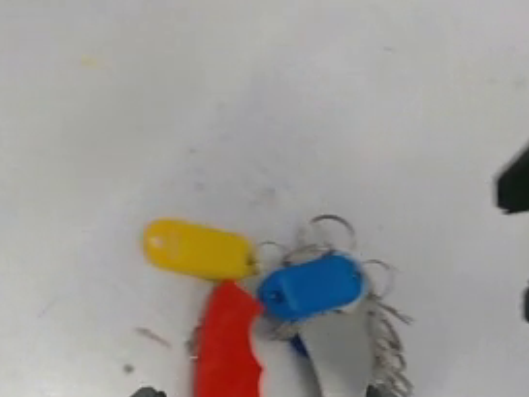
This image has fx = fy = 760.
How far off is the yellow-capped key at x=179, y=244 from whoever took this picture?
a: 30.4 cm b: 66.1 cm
a
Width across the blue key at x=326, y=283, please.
2.2 cm
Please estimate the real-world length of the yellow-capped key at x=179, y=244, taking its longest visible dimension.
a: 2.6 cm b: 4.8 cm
b
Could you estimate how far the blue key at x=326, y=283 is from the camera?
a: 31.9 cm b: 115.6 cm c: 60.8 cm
a
